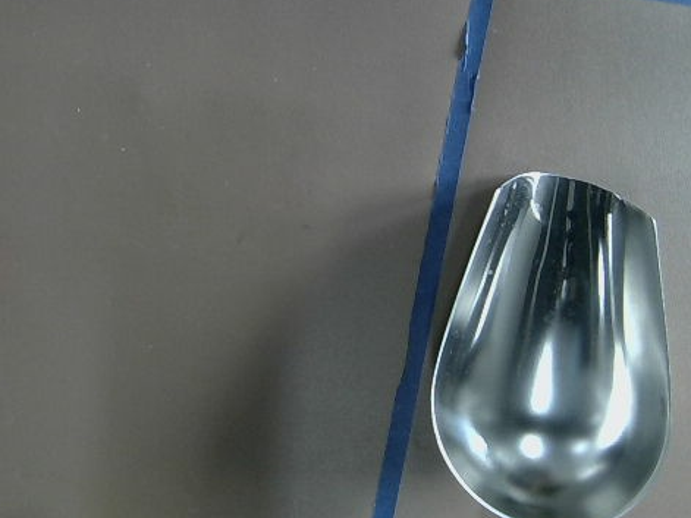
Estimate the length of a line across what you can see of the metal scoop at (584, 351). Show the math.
Real span ≈ 9.5 cm
Edge pixels: (440, 351), (666, 351)
Span in the image = 666 - 440 = 226 px
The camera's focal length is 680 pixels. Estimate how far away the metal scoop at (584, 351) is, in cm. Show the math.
Distance = focal length × real span / span in the image = 680 × 9.5 / 226 = 28.6 cm
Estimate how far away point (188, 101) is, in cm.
32.9
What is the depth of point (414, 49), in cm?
31.9
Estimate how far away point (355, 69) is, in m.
0.322
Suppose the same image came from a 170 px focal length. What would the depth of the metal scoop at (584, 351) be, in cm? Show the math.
Distance = focal length × real span / span in the image = 170 × 9.5 / 226 = 7.1 cm
